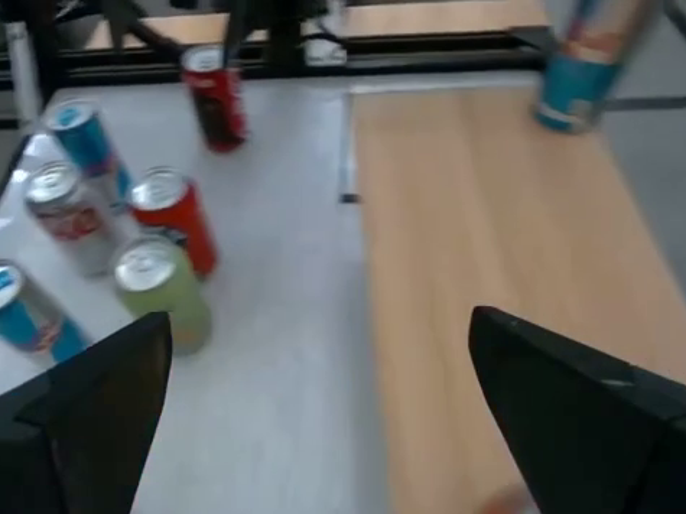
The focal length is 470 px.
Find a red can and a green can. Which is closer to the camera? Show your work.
Red can: pixel (211, 80), depth ≈ 52.7 cm
Green can: pixel (156, 282), depth ≈ 37.0 cm
Depths: 37.0 < 52.7
Answer: green can
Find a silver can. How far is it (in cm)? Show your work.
Pixel: (70, 210)
Edges: (53, 236), (99, 197)
Size in the image = sqrt((99 - 53)^2 + (236 - 197)^2) = 60 px
Actual size ≈ 5.8 cm
Distance from the camera = focal length * actual size / size in the image = 470 * 5.8 / 60 = 45.4 cm
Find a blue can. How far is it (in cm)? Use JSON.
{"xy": [9, 303], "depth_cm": 36.0}
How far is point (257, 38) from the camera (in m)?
0.727
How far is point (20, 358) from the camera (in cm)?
48.1
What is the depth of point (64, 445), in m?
0.064
